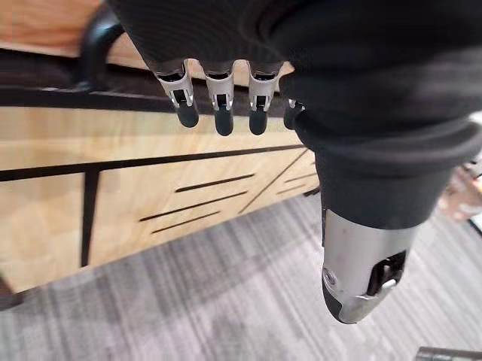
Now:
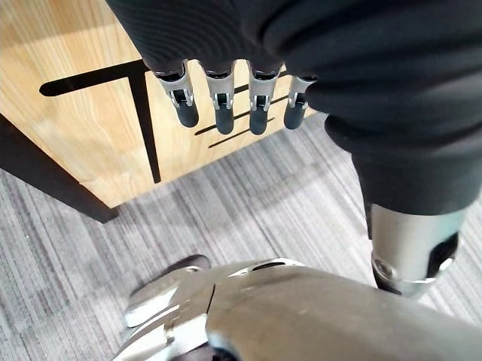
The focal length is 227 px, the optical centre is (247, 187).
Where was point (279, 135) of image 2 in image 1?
[225, 225]
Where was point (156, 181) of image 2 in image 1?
[83, 265]
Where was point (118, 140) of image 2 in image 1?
[54, 223]
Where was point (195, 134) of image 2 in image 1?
[140, 220]
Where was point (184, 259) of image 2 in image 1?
out of view
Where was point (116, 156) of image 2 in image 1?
[45, 238]
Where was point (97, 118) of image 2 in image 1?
[39, 202]
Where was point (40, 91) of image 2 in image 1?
out of view
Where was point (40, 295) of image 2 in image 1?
out of view
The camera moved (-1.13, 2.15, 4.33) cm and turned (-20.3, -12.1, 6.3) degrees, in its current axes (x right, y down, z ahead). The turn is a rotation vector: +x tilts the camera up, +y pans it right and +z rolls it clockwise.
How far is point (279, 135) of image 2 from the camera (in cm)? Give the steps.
Match in image 1: (225, 225)
Lens distortion: small
Corrected for the turn = (225, 225) rotated by (20.3, 12.1, -6.3) degrees = (273, 143)
Disparity in y = 143 - 135 = 8 px, too small to triangulate
Depth ≈ 83.2 cm
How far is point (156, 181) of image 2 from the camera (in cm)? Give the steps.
Match in image 1: (83, 265)
Lens distortion: small
Corrected for the turn = (83, 265) rotated by (20.3, 12.1, -6.3) degrees = (158, 190)
Disparity in y = 190 - 181 = 9 px, too small to triangulate
Depth ≈ 56.3 cm
